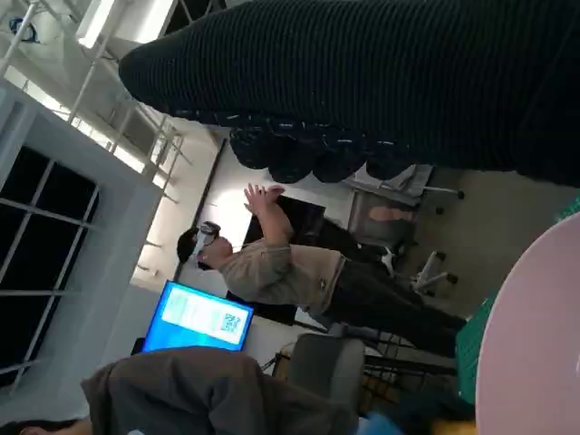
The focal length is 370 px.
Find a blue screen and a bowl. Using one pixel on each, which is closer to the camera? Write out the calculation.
Blue screen: pixel (201, 317), depth ≈ 295.4 cm
Bowl: pixel (535, 336), depth ≈ 26.2 cm
Compare the depths: 26.2 < 295.4
Answer: bowl
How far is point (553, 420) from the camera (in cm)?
24.8
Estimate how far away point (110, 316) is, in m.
3.303
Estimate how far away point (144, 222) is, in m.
3.509
